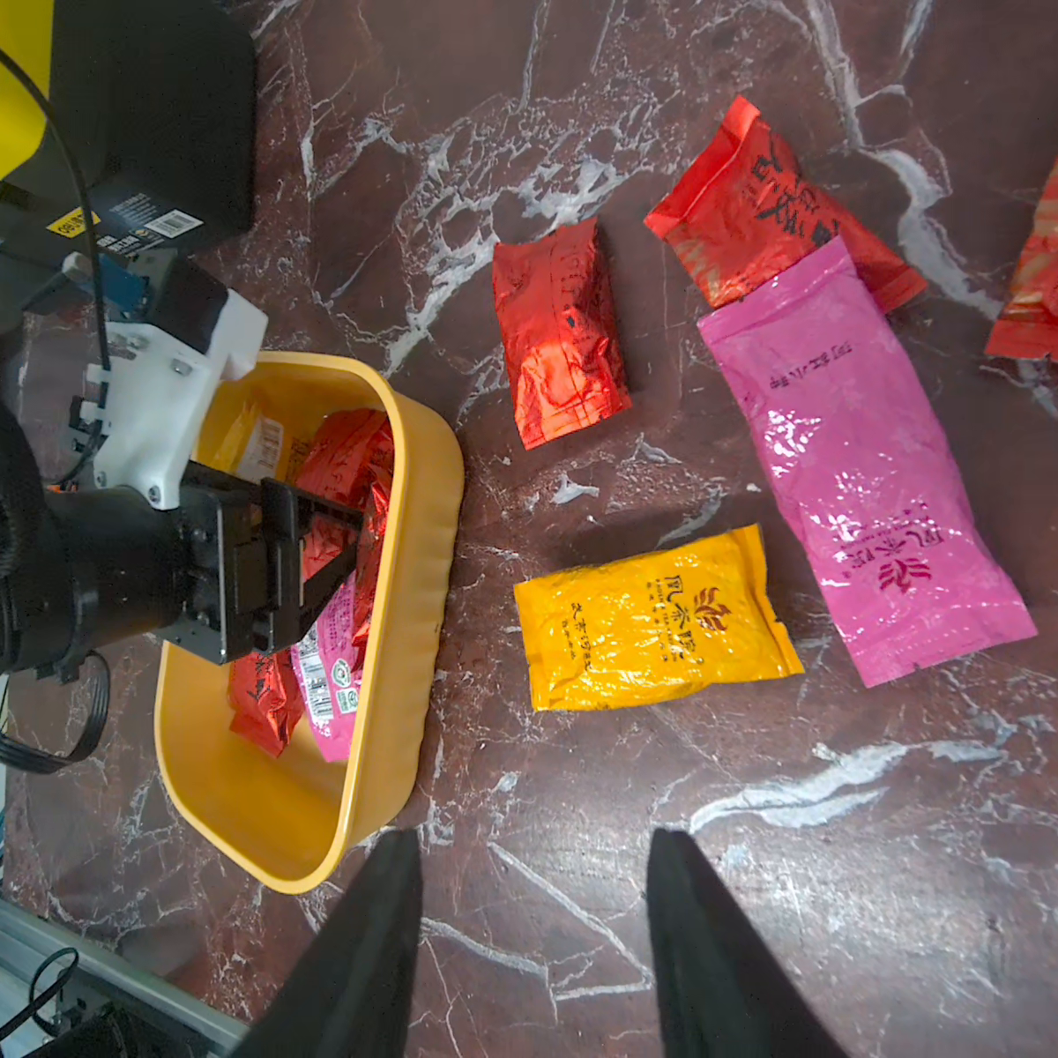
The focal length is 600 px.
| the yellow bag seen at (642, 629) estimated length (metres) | 0.103 |
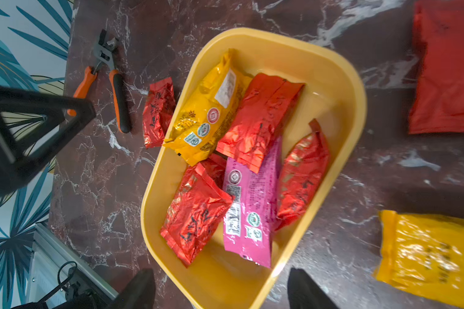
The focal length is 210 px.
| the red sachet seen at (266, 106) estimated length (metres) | 0.097 |
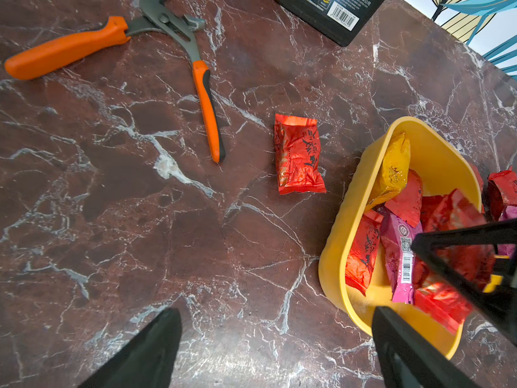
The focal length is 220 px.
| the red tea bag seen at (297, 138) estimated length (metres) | 0.093 |
